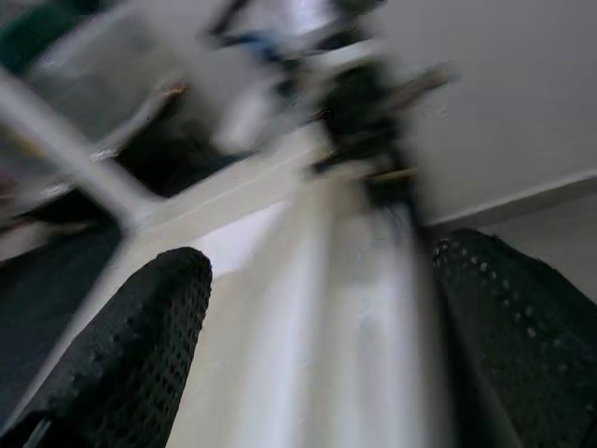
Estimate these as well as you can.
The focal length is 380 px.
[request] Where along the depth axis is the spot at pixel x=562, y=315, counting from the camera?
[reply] 6.2 cm
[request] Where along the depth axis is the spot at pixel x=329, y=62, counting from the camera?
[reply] 22.5 cm
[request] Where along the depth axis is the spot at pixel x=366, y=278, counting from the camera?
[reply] 27.0 cm
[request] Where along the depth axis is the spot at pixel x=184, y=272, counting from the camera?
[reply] 8.2 cm
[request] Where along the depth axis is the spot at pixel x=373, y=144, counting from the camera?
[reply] 25.8 cm
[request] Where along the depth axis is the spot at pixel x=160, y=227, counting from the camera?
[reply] 48.5 cm
